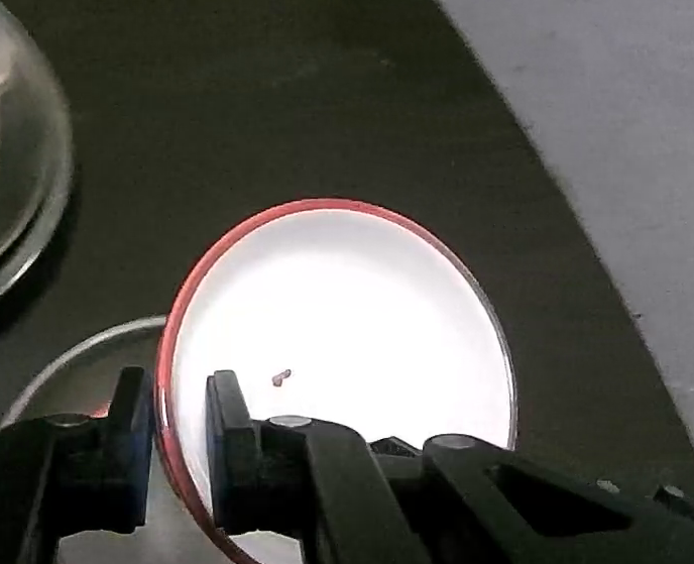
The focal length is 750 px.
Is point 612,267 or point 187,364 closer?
point 187,364

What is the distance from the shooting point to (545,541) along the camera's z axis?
0.250 feet

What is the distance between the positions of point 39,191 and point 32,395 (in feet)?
0.22

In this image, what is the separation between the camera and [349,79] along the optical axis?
38.3cm

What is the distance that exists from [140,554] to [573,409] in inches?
8.77

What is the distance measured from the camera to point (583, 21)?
398mm

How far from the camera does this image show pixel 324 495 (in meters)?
0.09

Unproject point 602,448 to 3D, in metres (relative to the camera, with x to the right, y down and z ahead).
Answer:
(0.130, 0.083, 0.358)

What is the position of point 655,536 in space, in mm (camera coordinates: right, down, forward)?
(35, 28, 76)

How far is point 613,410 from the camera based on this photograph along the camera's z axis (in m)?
0.38

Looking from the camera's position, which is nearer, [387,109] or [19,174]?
[19,174]

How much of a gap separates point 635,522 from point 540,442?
269 mm

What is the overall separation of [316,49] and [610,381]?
23.3cm

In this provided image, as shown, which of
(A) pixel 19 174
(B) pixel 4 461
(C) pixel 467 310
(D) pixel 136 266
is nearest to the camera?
(B) pixel 4 461

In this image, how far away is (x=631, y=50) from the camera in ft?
1.25

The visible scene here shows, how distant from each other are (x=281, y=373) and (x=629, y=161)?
0.29m

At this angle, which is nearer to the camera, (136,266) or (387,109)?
(136,266)

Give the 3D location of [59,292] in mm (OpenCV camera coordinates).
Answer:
(-101, 4, 253)

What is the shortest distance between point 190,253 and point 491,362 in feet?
0.47

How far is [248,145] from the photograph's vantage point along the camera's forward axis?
32.8 cm

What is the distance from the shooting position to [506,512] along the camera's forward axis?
0.273 ft

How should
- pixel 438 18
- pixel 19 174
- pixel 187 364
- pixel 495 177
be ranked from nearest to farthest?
pixel 187 364 → pixel 19 174 → pixel 495 177 → pixel 438 18

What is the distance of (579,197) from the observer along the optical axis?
0.43 metres
